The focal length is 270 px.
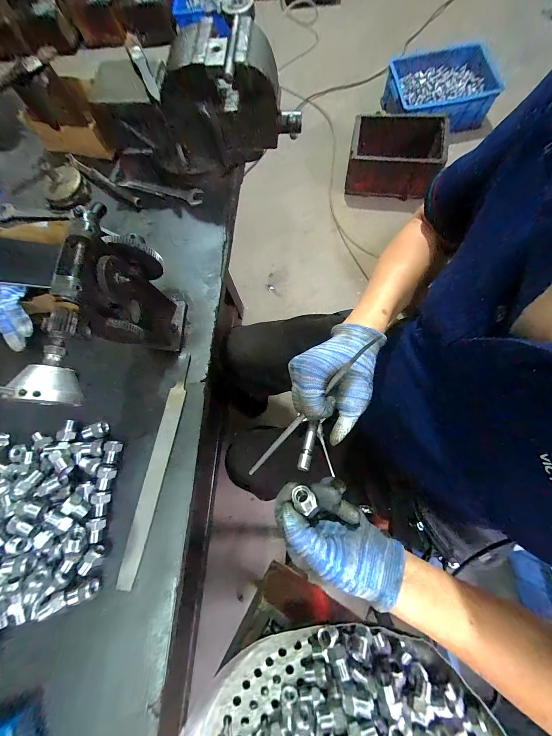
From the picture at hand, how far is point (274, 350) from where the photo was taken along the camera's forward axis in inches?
22.46

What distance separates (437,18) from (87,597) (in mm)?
2743

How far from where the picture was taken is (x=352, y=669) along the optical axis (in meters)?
0.312

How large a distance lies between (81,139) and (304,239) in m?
0.824

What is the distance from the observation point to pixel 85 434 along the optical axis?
37.4 centimetres

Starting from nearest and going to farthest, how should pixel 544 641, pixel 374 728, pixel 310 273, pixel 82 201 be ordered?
pixel 544 641, pixel 374 728, pixel 82 201, pixel 310 273

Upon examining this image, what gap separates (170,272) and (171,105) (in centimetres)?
23.5

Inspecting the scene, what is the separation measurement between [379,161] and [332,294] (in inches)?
21.91

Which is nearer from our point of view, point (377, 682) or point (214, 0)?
point (377, 682)

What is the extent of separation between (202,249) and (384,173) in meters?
1.042

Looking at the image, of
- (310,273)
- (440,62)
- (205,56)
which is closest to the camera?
(205,56)

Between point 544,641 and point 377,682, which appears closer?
point 544,641

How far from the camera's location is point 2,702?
0.323 meters

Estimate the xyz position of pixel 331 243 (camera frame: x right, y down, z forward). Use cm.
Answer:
(22.8, -51.4, 112.7)

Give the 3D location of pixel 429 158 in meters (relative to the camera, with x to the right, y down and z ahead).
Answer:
(0.610, -0.833, 1.083)

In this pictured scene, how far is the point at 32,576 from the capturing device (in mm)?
322

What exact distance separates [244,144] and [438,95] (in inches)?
53.06

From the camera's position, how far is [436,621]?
9.03 inches

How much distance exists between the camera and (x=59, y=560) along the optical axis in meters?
0.336

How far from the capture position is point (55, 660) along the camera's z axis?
1.078 ft

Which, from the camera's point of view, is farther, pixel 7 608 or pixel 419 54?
pixel 419 54

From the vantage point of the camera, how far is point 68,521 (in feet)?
1.092

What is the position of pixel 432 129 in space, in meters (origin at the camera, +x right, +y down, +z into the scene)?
(0.598, -0.913, 1.045)
